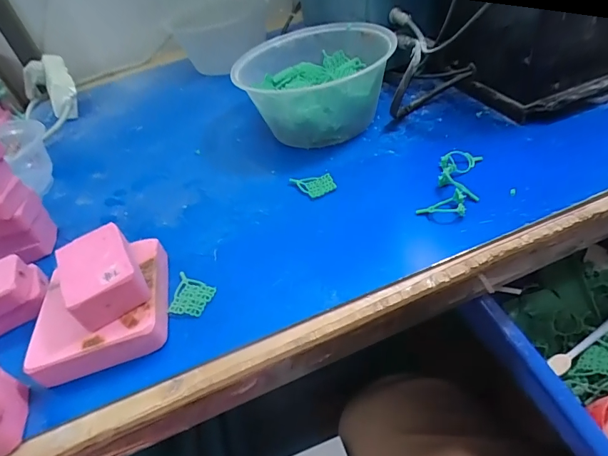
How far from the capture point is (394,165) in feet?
1.26

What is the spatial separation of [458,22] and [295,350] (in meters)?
0.37

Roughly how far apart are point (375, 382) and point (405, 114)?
29.3 centimetres

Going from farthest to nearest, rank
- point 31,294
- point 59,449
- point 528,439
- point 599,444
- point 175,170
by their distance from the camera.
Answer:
point 175,170
point 528,439
point 31,294
point 599,444
point 59,449

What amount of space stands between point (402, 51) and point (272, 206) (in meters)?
0.23

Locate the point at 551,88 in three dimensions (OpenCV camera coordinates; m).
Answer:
(0.224, -0.127, 0.365)

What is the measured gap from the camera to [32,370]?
25.6cm

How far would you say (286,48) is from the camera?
478mm

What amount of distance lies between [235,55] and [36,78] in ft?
1.09

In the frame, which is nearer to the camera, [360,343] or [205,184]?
[360,343]

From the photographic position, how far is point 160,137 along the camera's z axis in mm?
501

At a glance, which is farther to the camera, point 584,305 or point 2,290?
point 584,305

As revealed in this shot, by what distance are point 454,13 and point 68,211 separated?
441mm

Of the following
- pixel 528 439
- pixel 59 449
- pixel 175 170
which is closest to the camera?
pixel 59 449

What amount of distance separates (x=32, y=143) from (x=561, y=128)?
549 millimetres

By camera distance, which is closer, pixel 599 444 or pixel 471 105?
pixel 599 444

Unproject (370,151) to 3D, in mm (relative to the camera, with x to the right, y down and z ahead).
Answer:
(65, -75, 395)

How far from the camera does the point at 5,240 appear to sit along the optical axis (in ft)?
1.14

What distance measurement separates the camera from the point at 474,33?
334 mm

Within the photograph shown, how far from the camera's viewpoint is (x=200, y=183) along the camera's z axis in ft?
1.35

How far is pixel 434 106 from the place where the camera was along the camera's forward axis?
0.43 meters

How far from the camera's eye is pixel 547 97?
368mm

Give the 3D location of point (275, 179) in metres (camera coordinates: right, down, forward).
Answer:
(-0.028, -0.047, 0.390)
